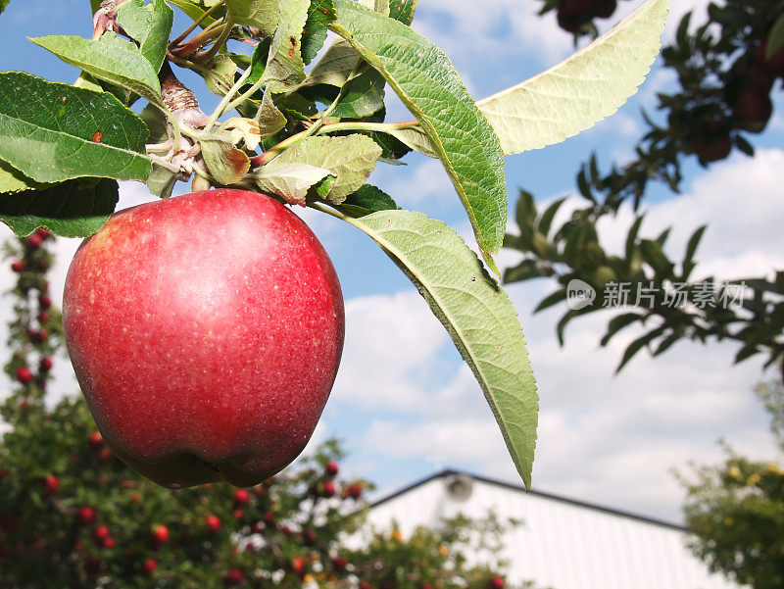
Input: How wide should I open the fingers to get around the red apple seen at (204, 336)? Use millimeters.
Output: Roughly 78 mm.
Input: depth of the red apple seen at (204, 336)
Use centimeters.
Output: Roughly 29.6 cm.
